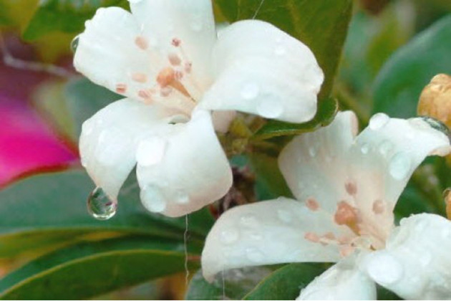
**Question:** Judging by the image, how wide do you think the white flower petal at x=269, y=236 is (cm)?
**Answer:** 0.7 centimetres.

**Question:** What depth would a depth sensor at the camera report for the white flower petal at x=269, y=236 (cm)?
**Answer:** 15.7 centimetres.

